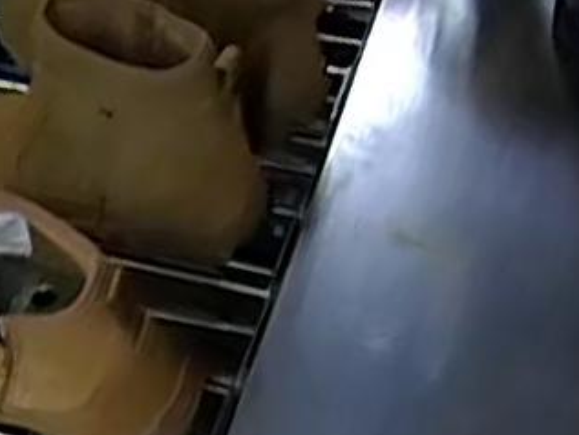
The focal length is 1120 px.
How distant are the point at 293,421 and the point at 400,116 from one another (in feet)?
0.832

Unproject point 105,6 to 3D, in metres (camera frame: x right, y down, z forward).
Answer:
(-0.115, -0.132, 0.702)

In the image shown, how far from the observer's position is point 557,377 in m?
0.655

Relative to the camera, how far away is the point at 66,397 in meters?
0.640

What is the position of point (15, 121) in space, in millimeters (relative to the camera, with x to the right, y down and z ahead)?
(-175, -61, 722)

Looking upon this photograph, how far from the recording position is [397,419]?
2.189 ft

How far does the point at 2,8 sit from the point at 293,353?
1.322 feet

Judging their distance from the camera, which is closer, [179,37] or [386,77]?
[179,37]

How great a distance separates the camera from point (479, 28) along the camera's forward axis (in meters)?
0.905

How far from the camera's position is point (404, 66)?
844mm

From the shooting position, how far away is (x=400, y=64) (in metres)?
0.849

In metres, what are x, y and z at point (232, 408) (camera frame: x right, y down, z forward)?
(-0.035, 0.120, 0.707)

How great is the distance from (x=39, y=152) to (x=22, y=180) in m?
0.026

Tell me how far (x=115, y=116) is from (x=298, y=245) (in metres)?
0.156

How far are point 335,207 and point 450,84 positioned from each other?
13.9 cm

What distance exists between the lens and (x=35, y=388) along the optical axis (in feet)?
2.087

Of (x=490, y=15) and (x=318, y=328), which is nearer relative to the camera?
(x=318, y=328)

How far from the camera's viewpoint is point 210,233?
759 mm

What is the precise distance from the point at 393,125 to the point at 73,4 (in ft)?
0.815

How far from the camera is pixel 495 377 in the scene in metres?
0.664

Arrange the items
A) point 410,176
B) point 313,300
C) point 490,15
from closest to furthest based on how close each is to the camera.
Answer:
point 313,300, point 410,176, point 490,15

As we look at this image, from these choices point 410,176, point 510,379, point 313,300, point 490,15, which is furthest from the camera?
point 490,15
